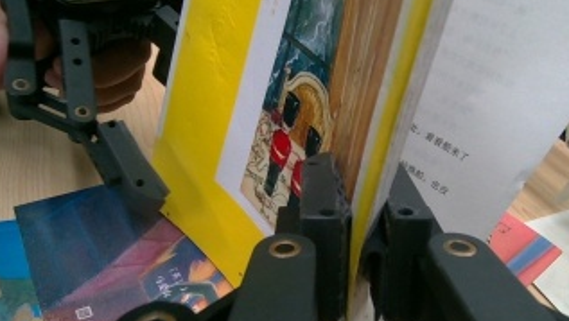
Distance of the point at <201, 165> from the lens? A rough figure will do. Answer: 0.18 m
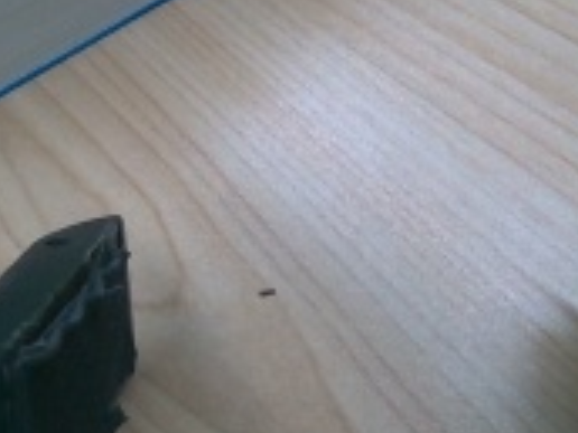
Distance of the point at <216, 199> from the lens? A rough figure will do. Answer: 0.12 m
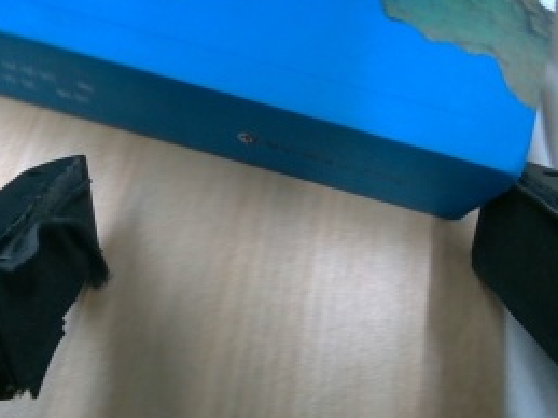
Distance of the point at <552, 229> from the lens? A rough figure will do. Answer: 0.07 m
